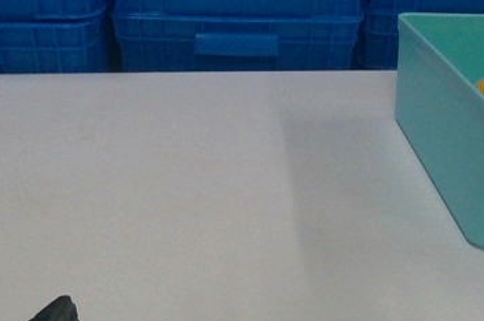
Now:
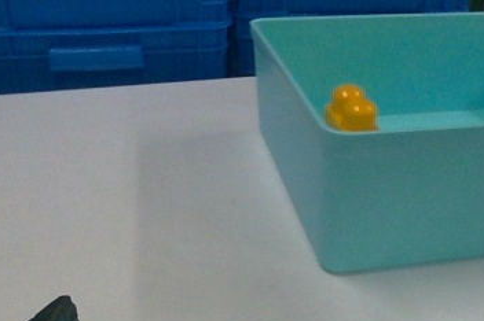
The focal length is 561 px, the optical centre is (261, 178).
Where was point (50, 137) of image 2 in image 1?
[201, 112]
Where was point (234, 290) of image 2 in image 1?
[387, 253]
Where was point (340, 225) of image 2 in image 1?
out of view
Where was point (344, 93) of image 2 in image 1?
out of view
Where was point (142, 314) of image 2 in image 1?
[306, 265]
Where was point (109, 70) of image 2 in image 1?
[246, 56]
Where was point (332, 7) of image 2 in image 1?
[461, 8]
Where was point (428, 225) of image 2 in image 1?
out of view
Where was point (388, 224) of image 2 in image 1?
out of view
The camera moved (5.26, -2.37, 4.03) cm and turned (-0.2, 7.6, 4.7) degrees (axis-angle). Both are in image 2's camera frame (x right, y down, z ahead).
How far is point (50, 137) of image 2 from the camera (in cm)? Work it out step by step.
Match in image 1: (201, 112)
Lens distortion: small
Without the rotation = (201, 112) rotated by (0.2, -7.6, -4.7) degrees = (119, 117)
Parallax in x = 119 - 50 = 69 px
Pixels from centre = 119 - 261 = -142 px
Depth = (focal length * move right - pixels from centre * move ahead) / parallax = (561 * 5.26 - (-142) * 4.03) / 69 = (2950.86 - (-572.26)) / 69 = 3523.12 / 69 = 51.1 cm
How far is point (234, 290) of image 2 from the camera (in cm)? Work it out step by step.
Match in image 1: (387, 253)
Lens distortion: small
Without the rotation = (387, 253) rotated by (0.2, -7.6, -4.7) degrees = (316, 242)
Parallax in x = 316 - 234 = 82 px
Pixels from centre = 316 - 261 = 55 px
Depth = (focal length * move right - pixels from centre * move ahead) / parallax = (561 * 5.26 - 55 * 4.03) / 82 = (2950.86 - 221.65) / 82 = 2729.21 / 82 = 33.3 cm
